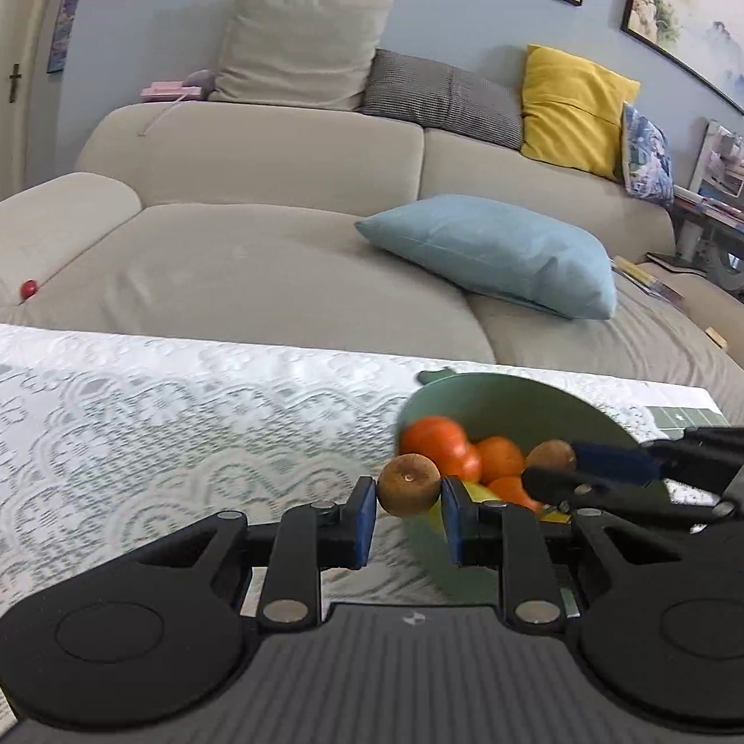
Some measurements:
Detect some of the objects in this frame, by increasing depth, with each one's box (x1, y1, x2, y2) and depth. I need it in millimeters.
orange fruit: [525, 440, 577, 472]; 213 mm
orange fruit: [399, 415, 470, 467]; 259 mm
orange fruit: [434, 444, 482, 483]; 269 mm
orange fruit: [487, 476, 545, 514]; 285 mm
orange fruit: [475, 436, 525, 484]; 319 mm
green bowl: [395, 369, 670, 604]; 345 mm
beige cushion: [20, 205, 493, 362]; 583 mm
light blue pillow: [356, 195, 616, 319]; 658 mm
beige cushion: [212, 0, 392, 109]; 903 mm
dark striped pillow: [358, 49, 523, 150]; 1017 mm
beige cushion: [77, 102, 423, 216]; 1018 mm
yellow pillow: [521, 45, 640, 181]; 1075 mm
beige cushion: [421, 130, 675, 261]; 1268 mm

